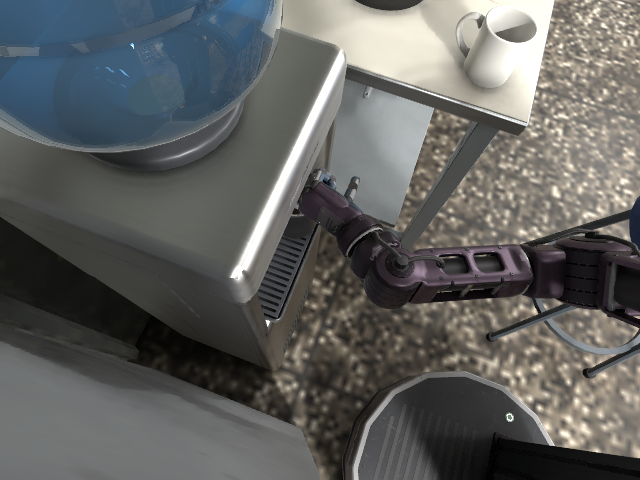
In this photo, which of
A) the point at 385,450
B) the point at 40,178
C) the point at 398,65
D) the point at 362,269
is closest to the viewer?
the point at 40,178

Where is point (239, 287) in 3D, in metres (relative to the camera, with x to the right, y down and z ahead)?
(-0.074, 0.044, 0.383)

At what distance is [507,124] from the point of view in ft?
2.26

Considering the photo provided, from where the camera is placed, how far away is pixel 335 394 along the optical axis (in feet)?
4.11

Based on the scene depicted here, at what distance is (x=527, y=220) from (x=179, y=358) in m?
1.29

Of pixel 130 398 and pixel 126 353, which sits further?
pixel 126 353

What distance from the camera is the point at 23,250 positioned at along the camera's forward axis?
2.299 ft

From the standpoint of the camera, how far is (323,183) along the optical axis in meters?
0.55

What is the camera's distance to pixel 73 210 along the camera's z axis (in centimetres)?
37.8

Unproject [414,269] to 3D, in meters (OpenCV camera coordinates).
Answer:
(0.114, 0.035, 0.498)

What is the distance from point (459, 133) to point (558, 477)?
124.5cm

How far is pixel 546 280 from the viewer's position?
525mm

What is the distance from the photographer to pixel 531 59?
72.6 cm

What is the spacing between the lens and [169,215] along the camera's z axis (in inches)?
14.93

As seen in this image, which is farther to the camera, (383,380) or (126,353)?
(383,380)

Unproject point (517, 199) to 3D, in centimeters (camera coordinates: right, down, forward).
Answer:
(73.8, -15.1, 154.8)

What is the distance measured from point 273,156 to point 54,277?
0.63 meters

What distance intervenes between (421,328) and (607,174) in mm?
997

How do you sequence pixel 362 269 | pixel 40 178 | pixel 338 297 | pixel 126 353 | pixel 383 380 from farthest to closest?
pixel 338 297, pixel 383 380, pixel 126 353, pixel 362 269, pixel 40 178

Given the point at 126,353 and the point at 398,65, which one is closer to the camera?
the point at 398,65

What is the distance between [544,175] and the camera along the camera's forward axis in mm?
1596

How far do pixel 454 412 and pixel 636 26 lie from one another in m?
2.05

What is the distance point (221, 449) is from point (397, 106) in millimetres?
1331
